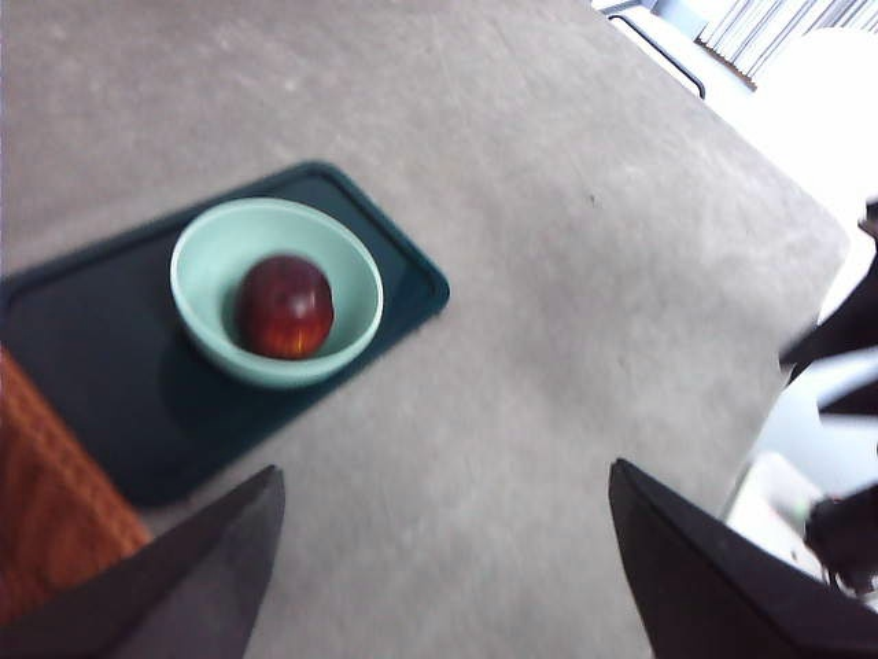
Taking min over x of the image's centre point and the teal bowl seen at (217, 253), which would be picked, the object or the centre?
the object

Seen from the wrist camera, if a straight sideways move brings the gripper against the dark maroon plum, which side of the dark maroon plum, left or right, stays untouched?
left

